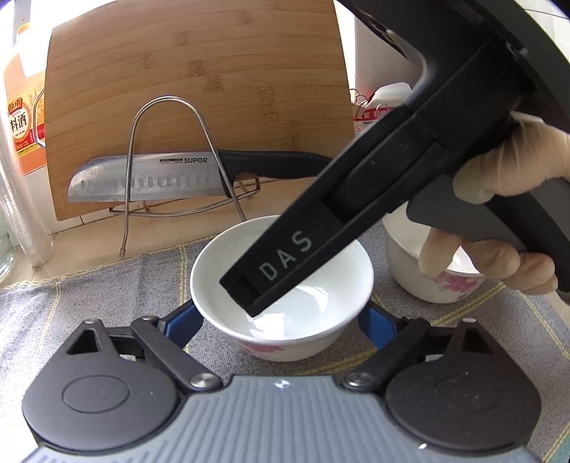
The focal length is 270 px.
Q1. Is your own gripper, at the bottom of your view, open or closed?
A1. Open, with its fingers apart.

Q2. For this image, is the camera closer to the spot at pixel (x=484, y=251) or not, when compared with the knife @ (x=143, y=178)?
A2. yes

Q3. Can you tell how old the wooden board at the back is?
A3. No, I can't tell the board's age from what I see.

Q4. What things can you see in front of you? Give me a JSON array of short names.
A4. ["wooden cutting board", "knife", "wire rack", "white bowl", "second white bowl", "grey cloth", "bottle with an orange label", "black device marked DAS", "gloved hand"]

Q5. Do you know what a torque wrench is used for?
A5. It's used to tighten bolts or nuts to a specific torque.

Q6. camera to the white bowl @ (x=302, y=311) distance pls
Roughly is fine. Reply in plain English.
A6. The image puts the white bowl @ (x=302, y=311) at a depth of 7 inches.

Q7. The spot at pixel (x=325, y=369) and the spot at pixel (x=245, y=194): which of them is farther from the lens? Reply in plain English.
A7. Between the spot at pixel (x=245, y=194) and the spot at pixel (x=325, y=369), the one that lies farther from the camera is the spot at pixel (x=245, y=194).

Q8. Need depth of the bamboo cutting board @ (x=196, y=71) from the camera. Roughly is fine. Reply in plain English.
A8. In this image, the depth of the bamboo cutting board @ (x=196, y=71) is roughly 9 inches.

